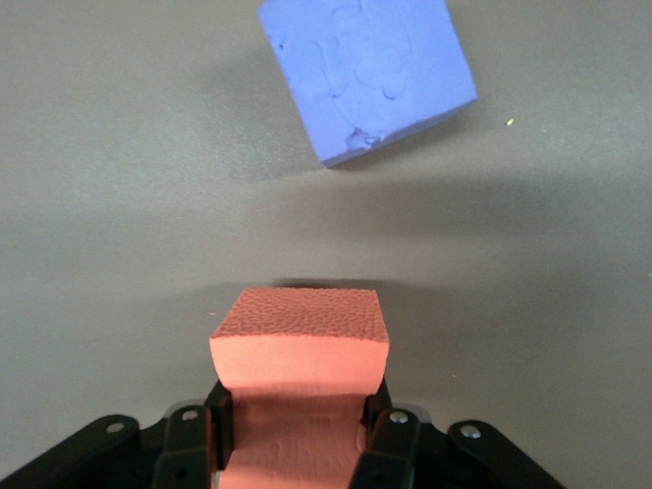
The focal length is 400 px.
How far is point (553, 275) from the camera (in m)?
0.207
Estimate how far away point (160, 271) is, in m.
0.212
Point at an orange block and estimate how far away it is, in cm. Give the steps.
Location: (300, 354)
Edges: (228, 388), (377, 388)
Apparent span = 377 - 228 = 149 px
True span ≈ 5.1 cm
Depth = focal length × true span / apparent span = 400 × 5.1 / 149 = 13.7 cm
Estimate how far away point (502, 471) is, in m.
0.092
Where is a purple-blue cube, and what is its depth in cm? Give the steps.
Location: (377, 70)
Edges: (290, 87), (451, 21)
Apparent span = √((451 - 290)² + (87 - 21)²) = 174 px
True span ≈ 5.9 cm
Depth = focal length × true span / apparent span = 400 × 5.9 / 174 = 13.6 cm
